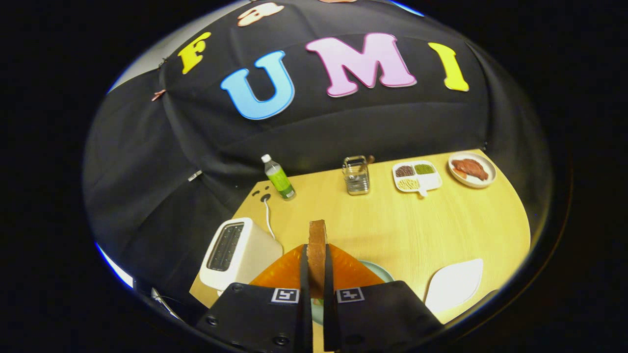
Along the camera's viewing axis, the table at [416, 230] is 33.4 centimeters out.
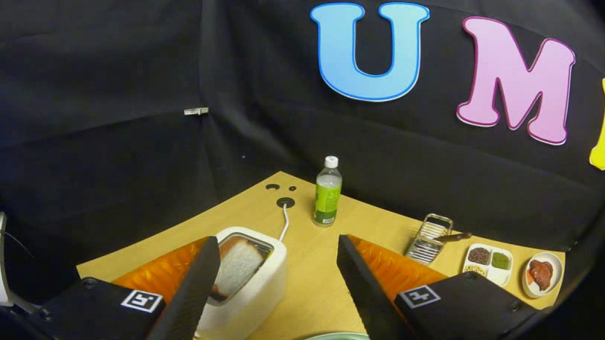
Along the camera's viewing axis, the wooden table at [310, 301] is 41.4 centimeters out.
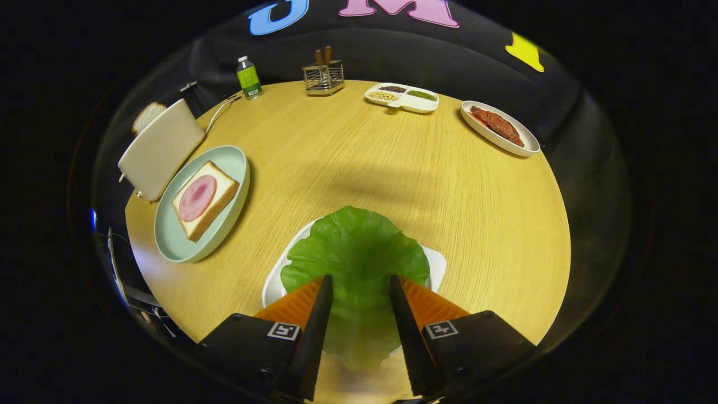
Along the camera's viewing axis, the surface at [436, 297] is 10.6 centimeters out.
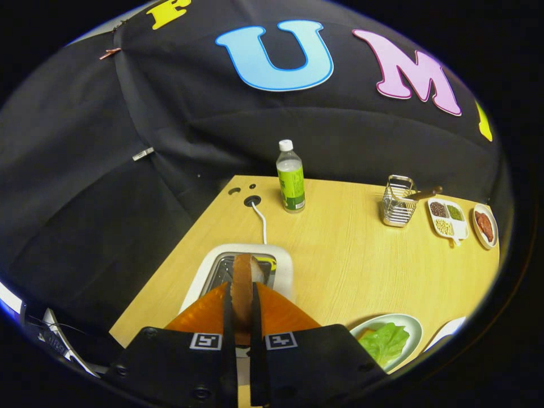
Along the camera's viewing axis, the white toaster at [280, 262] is 21.0 centimeters out.
